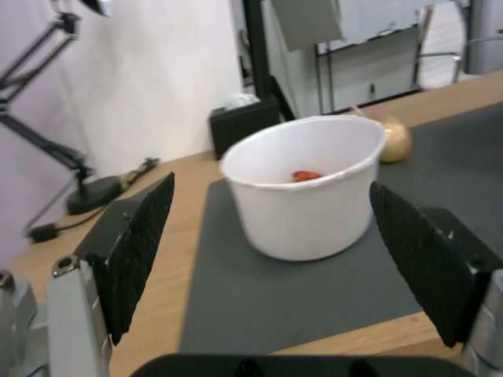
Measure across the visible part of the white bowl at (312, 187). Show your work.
True span ≈ 17.6 cm
Edges: (238, 210), (377, 168)
Apparent span = √((377 - 238)² + (210 - 168)²) = 145 px
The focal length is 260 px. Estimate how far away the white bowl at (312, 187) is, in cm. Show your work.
Depth = focal length · true span / apparent span = 260 · 17.6 / 145 = 31.6 cm
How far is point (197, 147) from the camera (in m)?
0.846
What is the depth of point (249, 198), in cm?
30.5
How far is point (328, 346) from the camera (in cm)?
23.2
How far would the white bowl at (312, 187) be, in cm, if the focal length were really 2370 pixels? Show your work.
Depth = focal length · true span / apparent span = 2370 · 17.6 / 145 = 287.7 cm
